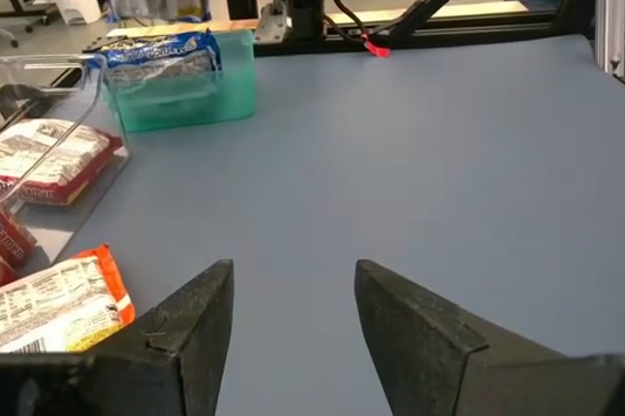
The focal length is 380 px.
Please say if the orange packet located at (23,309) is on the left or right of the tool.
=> Left.
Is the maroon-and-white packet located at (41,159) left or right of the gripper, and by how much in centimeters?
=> Left 18.2 centimeters.
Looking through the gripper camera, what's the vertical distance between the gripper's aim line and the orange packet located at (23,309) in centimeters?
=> Down 9.5 centimeters.
